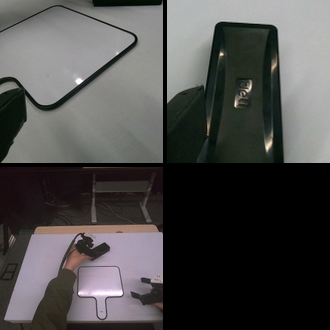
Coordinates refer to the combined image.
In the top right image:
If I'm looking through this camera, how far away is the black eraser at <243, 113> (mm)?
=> It's roughly 143 mm from the lens.
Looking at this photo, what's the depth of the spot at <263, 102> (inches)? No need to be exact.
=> Around 6 in.
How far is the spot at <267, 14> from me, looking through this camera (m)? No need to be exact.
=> Around 0.23 m.
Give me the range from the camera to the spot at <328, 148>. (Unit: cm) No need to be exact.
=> I'd estimate 16 cm.
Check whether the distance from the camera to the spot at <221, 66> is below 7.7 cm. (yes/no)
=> no
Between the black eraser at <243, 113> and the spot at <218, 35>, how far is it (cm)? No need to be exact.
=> Best guess: 6 cm.
